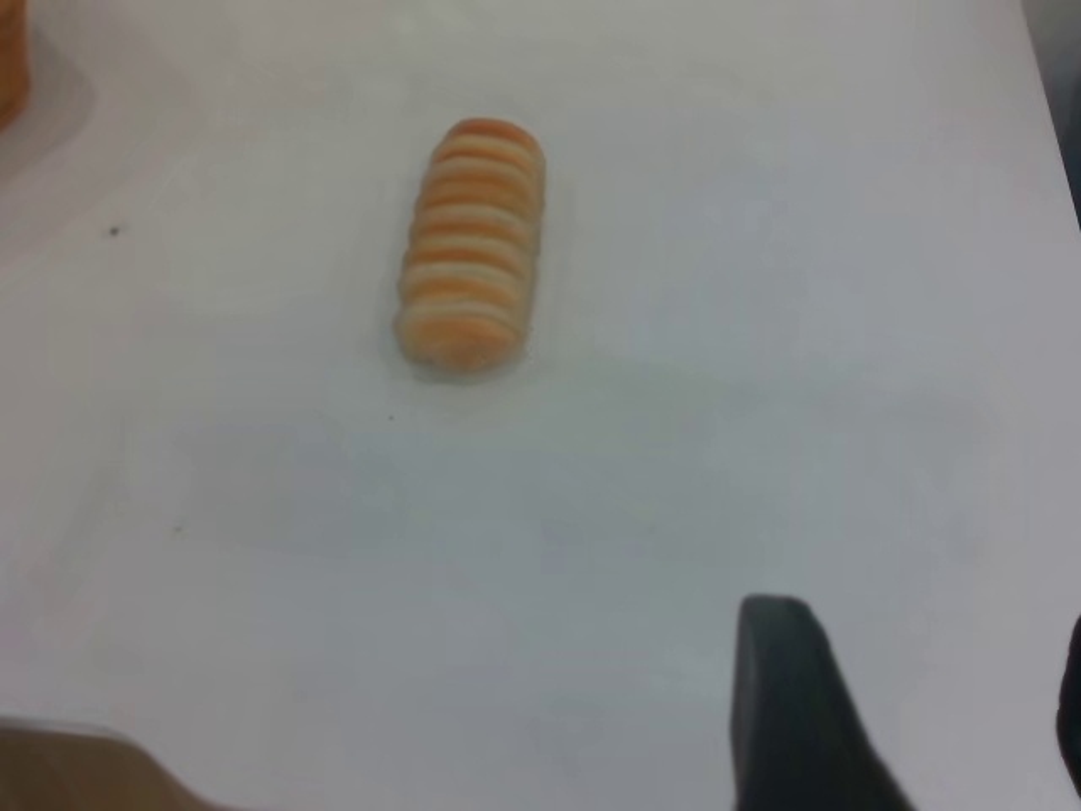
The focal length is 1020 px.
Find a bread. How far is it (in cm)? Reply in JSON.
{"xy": [475, 235], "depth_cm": 48.2}
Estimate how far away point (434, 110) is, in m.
0.580
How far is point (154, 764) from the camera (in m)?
0.395
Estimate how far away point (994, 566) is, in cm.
46.2
